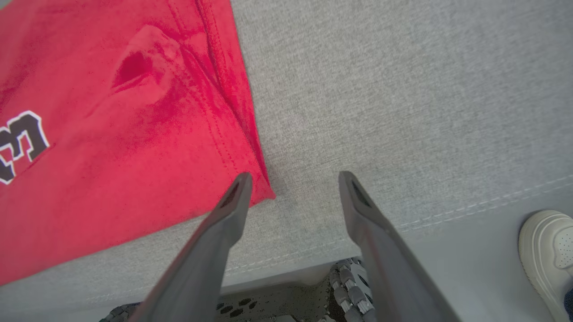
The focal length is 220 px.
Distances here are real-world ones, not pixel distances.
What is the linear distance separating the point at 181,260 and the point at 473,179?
138mm

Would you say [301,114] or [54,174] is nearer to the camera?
[301,114]

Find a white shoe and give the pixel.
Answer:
(548, 251)

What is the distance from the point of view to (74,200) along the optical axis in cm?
15.2

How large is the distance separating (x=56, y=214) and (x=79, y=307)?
0.273ft

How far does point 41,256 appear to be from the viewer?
163mm

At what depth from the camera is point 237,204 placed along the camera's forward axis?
8.5 cm

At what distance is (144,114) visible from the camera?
136 mm

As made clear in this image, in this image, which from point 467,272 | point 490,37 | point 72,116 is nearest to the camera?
point 490,37

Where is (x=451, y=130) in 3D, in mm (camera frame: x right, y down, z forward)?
(86, -15, 111)

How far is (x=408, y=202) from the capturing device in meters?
0.118

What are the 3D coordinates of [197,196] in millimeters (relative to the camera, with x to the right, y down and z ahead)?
(-55, 23, 138)

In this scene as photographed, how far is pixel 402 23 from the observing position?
0.113 meters

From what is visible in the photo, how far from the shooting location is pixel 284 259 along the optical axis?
13.5 centimetres

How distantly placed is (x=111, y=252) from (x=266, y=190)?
0.424 ft

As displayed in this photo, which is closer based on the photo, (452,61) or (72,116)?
(452,61)

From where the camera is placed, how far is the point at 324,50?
0.398 ft

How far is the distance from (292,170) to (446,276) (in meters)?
0.113
